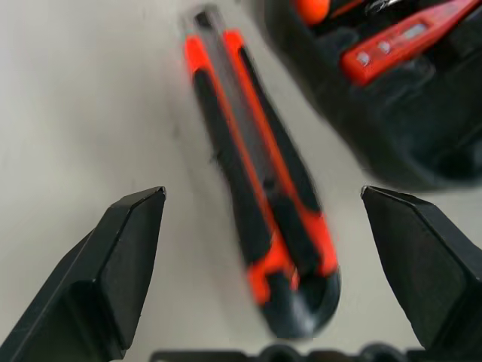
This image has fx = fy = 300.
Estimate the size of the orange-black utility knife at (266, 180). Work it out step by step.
Physical size ≈ 15.1 cm
Endpoints: (221, 19), (311, 336)
Size in pixels = √((311 - 221)² + (336 - 19)²) = 330 px
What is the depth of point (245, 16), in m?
0.154
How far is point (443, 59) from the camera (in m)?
0.164
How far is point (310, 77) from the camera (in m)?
0.144
